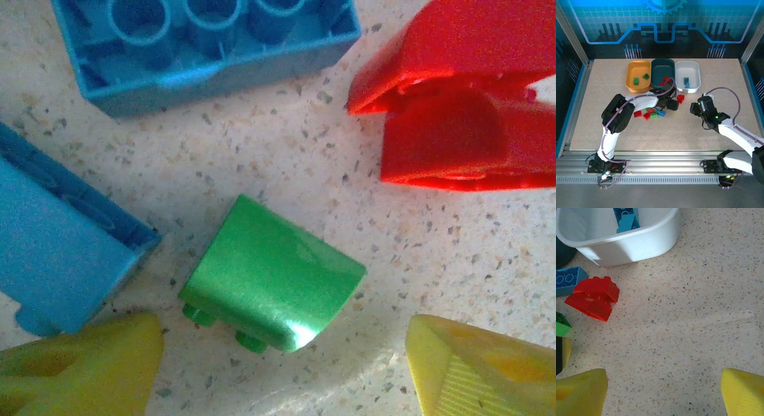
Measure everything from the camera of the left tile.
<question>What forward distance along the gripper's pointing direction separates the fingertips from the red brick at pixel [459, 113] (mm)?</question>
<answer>8 millimetres</answer>
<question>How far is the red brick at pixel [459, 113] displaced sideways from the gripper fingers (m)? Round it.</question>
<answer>right: 0.04 metres</answer>
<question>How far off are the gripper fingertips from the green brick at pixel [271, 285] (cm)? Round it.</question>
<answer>3 centimetres</answer>
